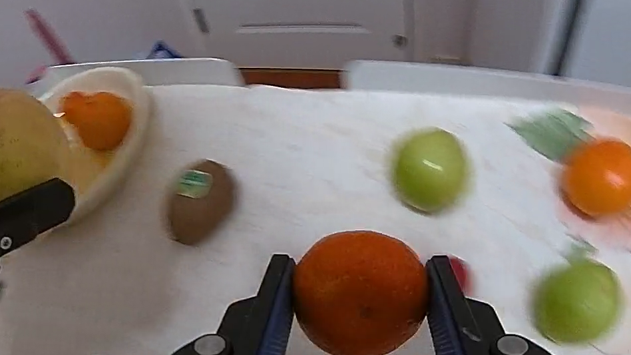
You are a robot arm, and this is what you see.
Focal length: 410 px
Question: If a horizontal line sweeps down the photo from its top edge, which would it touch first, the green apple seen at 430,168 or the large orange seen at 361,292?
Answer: the green apple

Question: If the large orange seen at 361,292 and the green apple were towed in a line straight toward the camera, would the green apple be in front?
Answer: no

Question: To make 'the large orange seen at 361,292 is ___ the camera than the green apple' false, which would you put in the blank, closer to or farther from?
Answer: farther from

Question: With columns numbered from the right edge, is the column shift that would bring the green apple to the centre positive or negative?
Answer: positive

